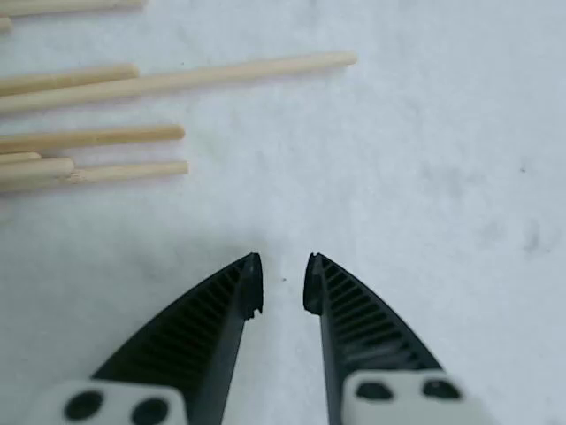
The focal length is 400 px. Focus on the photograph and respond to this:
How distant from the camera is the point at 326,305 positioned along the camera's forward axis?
0.347 ft

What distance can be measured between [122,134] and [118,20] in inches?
1.54

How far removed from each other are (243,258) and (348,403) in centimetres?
5.7

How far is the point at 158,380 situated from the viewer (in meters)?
0.078

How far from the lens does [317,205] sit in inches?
5.62

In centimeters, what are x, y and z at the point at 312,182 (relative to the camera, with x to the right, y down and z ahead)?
(1.2, -0.8, 14.3)

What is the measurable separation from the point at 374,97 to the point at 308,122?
0.028 metres

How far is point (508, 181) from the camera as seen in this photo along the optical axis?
164 millimetres

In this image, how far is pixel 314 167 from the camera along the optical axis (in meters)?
0.144

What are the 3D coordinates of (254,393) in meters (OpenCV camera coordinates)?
(-0.008, 0.062, 0.135)

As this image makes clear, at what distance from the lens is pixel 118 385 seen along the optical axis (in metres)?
0.073

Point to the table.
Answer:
[425, 133]

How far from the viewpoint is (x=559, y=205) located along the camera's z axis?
0.168 m

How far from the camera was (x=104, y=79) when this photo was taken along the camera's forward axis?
131 millimetres

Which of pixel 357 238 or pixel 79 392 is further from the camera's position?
pixel 357 238

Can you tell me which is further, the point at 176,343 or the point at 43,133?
the point at 43,133

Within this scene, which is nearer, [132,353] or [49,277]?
[132,353]

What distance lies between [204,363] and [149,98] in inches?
3.53
